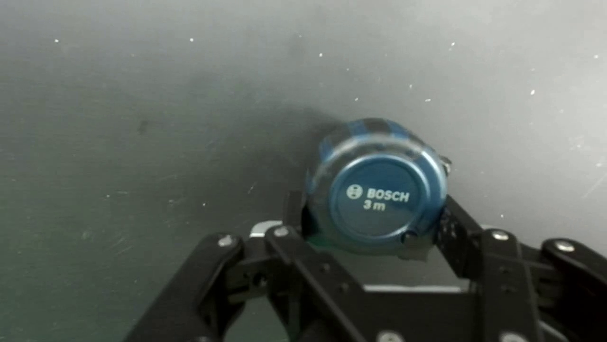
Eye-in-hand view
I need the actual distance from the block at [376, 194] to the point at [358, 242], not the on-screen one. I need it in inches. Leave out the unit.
0.9

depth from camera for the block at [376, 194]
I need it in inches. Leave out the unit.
6.0

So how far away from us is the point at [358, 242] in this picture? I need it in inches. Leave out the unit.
6.2

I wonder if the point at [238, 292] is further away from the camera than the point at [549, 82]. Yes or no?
no

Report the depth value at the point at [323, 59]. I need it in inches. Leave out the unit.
7.1

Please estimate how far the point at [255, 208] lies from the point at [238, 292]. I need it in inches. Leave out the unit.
3.5

